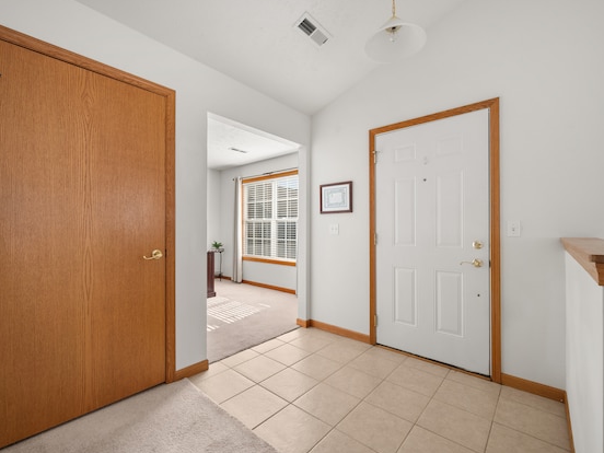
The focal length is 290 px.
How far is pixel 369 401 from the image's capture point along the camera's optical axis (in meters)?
2.06

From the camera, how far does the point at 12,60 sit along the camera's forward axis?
1.57 meters

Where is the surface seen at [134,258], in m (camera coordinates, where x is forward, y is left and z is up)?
(2.07, 1.23, -0.24)

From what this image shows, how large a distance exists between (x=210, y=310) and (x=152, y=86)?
10.5ft

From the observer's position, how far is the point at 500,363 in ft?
7.53

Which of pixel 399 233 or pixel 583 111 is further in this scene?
pixel 399 233

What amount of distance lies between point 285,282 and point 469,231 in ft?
12.5

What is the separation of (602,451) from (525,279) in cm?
165

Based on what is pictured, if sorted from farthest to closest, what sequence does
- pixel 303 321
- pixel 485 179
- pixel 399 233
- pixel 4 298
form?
pixel 303 321, pixel 399 233, pixel 485 179, pixel 4 298

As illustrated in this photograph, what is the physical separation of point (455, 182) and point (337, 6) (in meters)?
1.73

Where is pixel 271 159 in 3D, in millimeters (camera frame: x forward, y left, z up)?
(5911, 628, 1396)

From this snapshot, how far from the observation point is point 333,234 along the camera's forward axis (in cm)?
339

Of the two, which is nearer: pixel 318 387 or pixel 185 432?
pixel 185 432

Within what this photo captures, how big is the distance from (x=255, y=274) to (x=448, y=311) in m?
4.38

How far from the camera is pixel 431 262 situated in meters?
2.65

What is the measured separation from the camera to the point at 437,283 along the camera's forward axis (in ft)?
8.60

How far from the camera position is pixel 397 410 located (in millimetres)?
1948

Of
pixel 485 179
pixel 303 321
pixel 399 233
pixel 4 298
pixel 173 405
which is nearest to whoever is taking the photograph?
pixel 4 298

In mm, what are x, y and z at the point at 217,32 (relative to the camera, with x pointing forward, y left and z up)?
(2215, 665, 1520)

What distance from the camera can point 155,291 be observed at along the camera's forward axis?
2.18 meters

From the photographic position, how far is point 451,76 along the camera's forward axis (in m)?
2.55

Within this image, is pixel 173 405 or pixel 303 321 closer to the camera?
pixel 173 405

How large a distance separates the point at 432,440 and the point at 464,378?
2.94 feet
